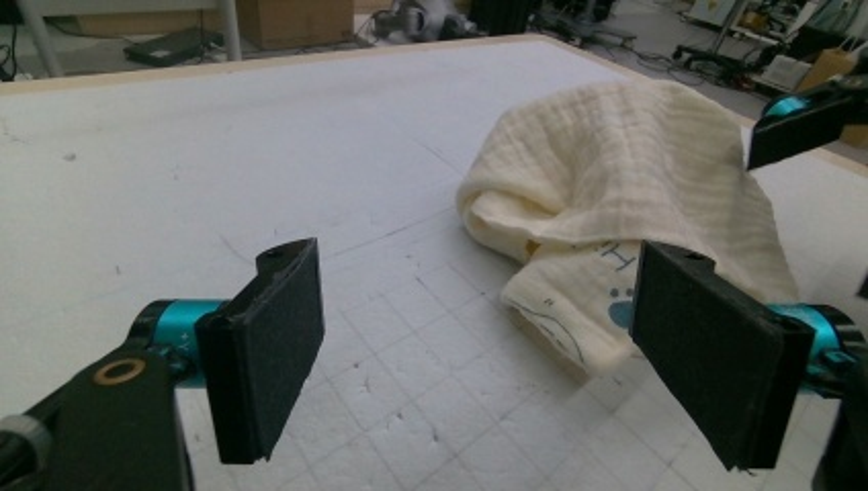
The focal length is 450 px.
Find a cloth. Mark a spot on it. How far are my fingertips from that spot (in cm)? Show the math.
Where the fingertips would meet: at (472, 275), depth ≈ 11.4 cm
Cloth: at (606, 168), depth ≈ 19.6 cm
Forward = object depth − fingertip depth = 19.6 − 11.4 = 8.2 cm
Right of the fingertips ≈ 6.7 cm
Down from the fingertips ≈ -4.1 cm
Distance = √(forward² + right² + down²) = √(8.2² + 6.7² + (-4.1)²) = 11.4 cm
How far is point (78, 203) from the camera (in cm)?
21.3
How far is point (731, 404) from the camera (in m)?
0.070
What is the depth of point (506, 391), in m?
0.168
